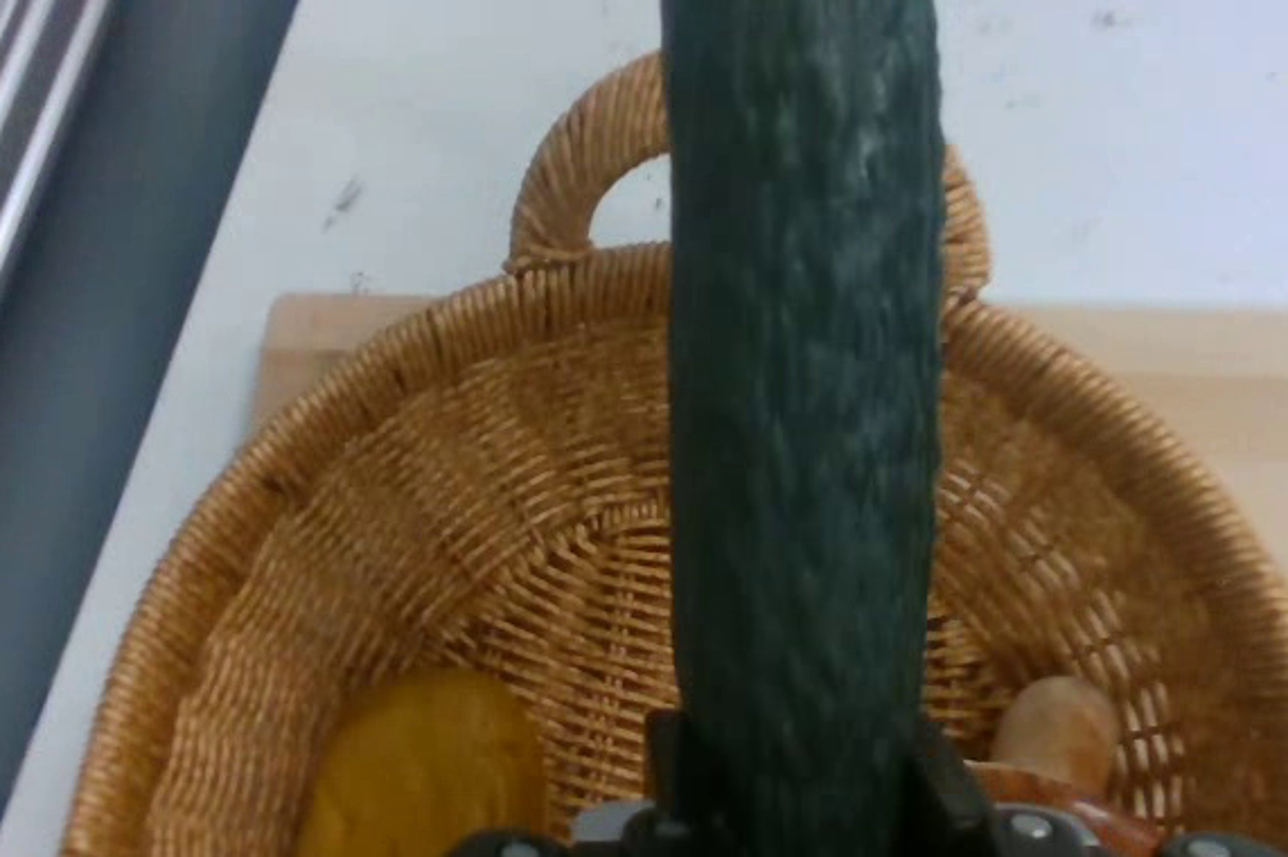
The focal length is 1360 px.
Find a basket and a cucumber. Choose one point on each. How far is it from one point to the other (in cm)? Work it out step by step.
Basket: at (411, 567), depth ≈ 36.2 cm
Cucumber: at (806, 454), depth ≈ 14.5 cm
Difference across the image ≈ 6.9 cm
Depth difference = 36.2 − 14.5 = 21.7 cm
Total distance = √(difference across the image² + depth difference²) = √(6.9² + 21.7²) = 22.8 cm
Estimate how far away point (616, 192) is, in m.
0.424
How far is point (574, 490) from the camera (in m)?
0.368
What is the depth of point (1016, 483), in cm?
32.6
